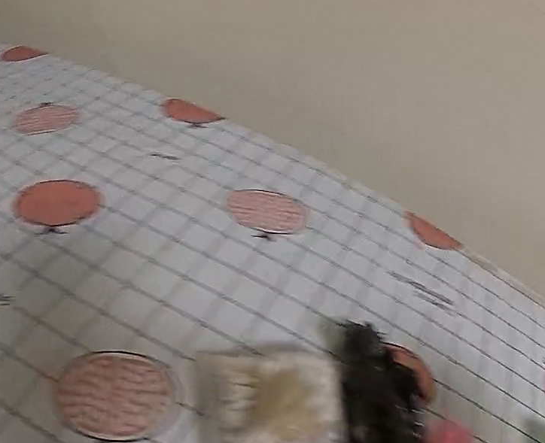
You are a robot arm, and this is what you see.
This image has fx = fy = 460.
Is point [337, 131] more distant from the camera than 0.4m?
yes
Which one is more in the foreground, point [529, 404] or point [125, 130]?
point [529, 404]
Which one is closer to the lens, point [103, 349] or point [482, 0], in this image?
point [103, 349]
Find the real distance, not the image one, between point [103, 349] and point [337, 131]. (Unit: m)
0.35m
camera to point [439, 214] distance pls
(Unit: m)
0.50m
What distance separates point [177, 406] from the camera (m)?
0.24m
